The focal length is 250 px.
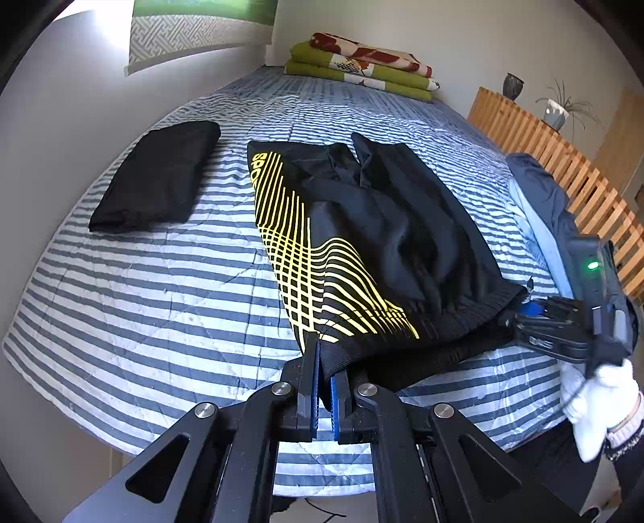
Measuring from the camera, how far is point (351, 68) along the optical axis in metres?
1.072

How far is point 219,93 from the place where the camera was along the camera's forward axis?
72.8 centimetres

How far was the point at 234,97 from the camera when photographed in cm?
68.9

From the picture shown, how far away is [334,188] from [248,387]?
0.287 m

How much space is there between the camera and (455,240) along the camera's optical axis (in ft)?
1.084

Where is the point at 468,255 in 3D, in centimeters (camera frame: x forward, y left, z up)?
(32.4, -21.6, 2.7)

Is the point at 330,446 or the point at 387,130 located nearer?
the point at 330,446

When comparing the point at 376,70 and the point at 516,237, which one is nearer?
the point at 516,237

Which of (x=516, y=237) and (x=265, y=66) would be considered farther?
(x=265, y=66)

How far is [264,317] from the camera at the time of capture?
0.251 m

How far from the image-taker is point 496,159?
28.66 inches

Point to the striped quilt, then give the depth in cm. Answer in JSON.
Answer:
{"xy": [141, 302], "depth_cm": 23.1}

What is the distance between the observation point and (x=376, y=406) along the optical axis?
7.3 cm

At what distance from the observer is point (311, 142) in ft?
1.628

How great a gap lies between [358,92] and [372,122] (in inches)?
21.67

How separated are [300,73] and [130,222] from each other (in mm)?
1407

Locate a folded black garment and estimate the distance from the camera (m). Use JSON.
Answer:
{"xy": [157, 177], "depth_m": 0.318}

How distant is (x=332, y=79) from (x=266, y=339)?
151.2 cm

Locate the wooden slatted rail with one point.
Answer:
[564,161]

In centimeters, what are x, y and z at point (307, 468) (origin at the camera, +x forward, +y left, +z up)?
(16.6, 1.5, -17.1)
